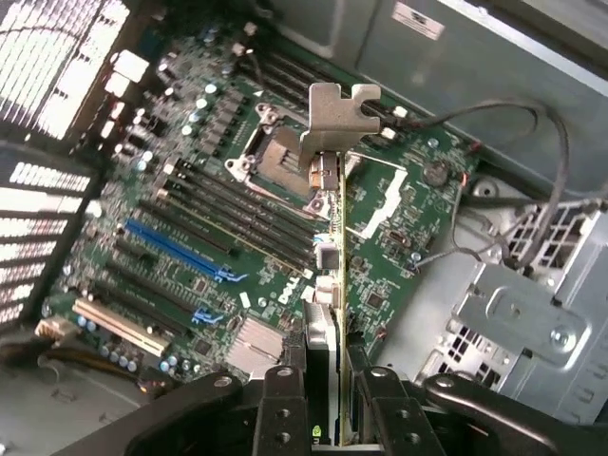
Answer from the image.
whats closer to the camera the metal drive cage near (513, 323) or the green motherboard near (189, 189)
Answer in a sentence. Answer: Of the metal drive cage near (513, 323) and the green motherboard near (189, 189), the one in front from the camera's view is the metal drive cage.
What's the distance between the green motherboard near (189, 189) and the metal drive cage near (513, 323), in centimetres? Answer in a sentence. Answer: In the real scene, the green motherboard near (189, 189) and the metal drive cage near (513, 323) are separated by 27.0 centimetres, point to point.
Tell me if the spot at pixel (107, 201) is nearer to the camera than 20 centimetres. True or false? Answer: false
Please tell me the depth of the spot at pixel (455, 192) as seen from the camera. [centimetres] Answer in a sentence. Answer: Seen from the camera, the spot at pixel (455, 192) lies at a depth of 32.9 centimetres.
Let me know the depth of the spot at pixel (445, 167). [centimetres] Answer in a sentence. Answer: The distance between the lens and the spot at pixel (445, 167) is 32.2 centimetres.
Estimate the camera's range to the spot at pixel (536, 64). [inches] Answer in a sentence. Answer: In this image, the depth of the spot at pixel (536, 64) is roughly 7.5 inches.
